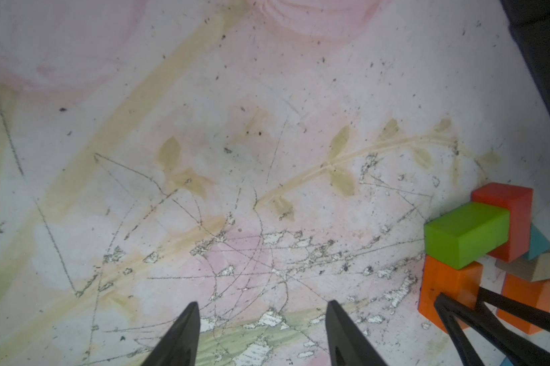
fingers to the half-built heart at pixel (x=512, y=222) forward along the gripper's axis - 9.7 centimetres
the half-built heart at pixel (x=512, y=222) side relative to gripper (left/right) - Right
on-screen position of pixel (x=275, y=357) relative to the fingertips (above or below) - Below
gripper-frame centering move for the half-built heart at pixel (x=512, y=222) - Right: 21.4 centimetres and down: 2.3 centimetres
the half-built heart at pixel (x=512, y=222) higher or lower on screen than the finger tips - Higher
